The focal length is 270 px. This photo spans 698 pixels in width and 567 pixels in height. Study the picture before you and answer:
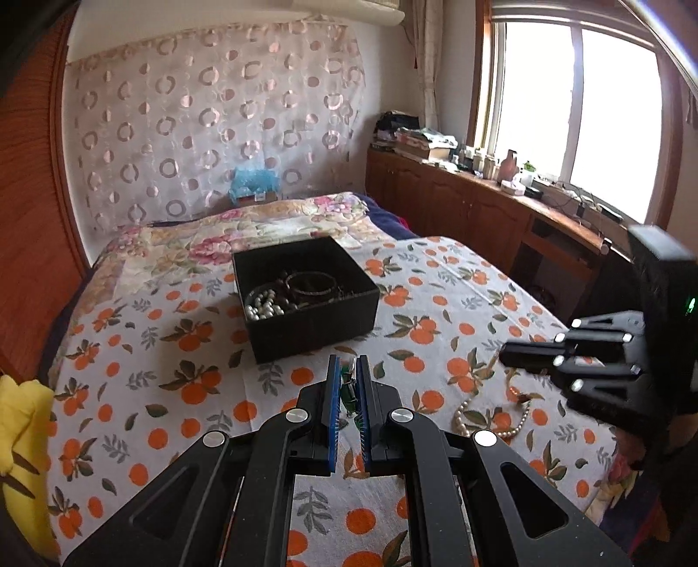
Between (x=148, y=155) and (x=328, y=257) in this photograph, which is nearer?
(x=328, y=257)

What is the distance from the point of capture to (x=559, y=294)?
4.212 ft

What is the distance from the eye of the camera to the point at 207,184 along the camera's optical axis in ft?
5.460

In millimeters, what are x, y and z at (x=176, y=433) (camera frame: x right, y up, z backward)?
(-145, -115, -170)

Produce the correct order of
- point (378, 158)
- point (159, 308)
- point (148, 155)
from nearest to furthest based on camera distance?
point (159, 308)
point (148, 155)
point (378, 158)

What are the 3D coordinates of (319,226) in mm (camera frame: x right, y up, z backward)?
(-130, 322, -1194)

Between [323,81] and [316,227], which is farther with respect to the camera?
[323,81]

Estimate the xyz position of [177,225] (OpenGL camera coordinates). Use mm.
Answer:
(-874, 365, -1137)

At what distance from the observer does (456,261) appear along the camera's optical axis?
1.424ft

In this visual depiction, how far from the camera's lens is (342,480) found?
162 millimetres

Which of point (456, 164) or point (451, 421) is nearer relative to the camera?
point (451, 421)

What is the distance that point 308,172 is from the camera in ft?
6.433

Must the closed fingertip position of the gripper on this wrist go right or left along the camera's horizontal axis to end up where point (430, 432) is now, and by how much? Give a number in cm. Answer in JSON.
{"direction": "right", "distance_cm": 2.4}

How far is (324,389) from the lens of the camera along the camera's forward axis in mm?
97

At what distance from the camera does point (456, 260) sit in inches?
17.20

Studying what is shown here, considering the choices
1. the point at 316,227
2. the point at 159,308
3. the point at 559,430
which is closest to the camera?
the point at 559,430

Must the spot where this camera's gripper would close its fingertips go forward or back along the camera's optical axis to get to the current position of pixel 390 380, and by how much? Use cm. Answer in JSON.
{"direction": "forward", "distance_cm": 10.9}

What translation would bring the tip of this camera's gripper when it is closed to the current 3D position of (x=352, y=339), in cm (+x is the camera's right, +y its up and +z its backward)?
(0.4, -1.0, -14.7)

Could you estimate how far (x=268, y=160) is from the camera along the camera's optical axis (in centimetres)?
179.6

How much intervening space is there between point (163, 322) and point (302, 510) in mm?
260

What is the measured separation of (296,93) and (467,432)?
7.057 ft

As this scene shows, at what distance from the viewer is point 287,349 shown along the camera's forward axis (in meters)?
0.243

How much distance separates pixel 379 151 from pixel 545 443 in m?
2.219

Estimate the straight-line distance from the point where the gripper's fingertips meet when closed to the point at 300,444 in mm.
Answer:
63

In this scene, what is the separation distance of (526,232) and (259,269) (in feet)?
4.255

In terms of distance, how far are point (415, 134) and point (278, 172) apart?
1057 millimetres

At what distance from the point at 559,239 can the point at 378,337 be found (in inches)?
51.36
